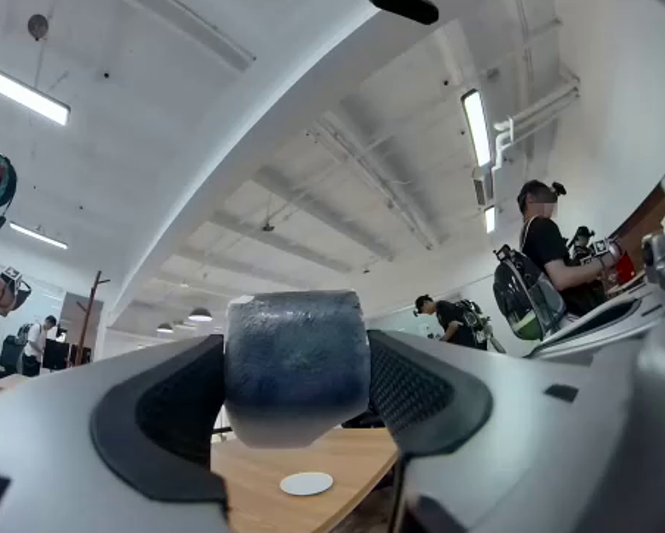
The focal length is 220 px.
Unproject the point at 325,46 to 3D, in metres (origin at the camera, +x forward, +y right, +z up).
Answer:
(0.662, 0.008, 0.913)

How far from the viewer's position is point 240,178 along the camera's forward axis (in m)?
1.16

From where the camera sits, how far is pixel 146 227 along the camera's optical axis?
3403mm

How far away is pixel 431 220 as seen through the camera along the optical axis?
185.92 inches

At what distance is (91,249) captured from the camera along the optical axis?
343.5 centimetres

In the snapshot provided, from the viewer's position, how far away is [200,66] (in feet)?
4.59

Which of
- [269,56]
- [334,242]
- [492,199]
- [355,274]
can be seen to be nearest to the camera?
[269,56]

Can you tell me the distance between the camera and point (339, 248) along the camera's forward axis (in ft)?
18.75

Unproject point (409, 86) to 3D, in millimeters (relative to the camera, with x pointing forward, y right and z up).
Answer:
(1929, 926, 1921)

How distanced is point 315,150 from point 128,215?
364.2 centimetres

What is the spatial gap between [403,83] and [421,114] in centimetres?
49.5

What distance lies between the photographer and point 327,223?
13.613 ft

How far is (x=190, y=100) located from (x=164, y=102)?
33.0 cm

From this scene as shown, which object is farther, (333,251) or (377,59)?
(333,251)

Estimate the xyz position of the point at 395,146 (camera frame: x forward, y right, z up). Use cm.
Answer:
(269.3, 88.3, 157.4)

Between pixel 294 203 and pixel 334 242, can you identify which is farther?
pixel 334 242

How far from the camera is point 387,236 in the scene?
5470mm

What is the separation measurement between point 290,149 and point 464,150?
262.8 centimetres

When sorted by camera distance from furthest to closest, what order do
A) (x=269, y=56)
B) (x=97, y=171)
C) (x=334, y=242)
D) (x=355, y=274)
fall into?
1. (x=355, y=274)
2. (x=334, y=242)
3. (x=97, y=171)
4. (x=269, y=56)

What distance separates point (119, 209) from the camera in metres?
2.82

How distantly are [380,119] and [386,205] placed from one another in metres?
1.72

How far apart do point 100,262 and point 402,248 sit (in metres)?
8.21

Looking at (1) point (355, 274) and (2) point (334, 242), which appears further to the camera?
(1) point (355, 274)
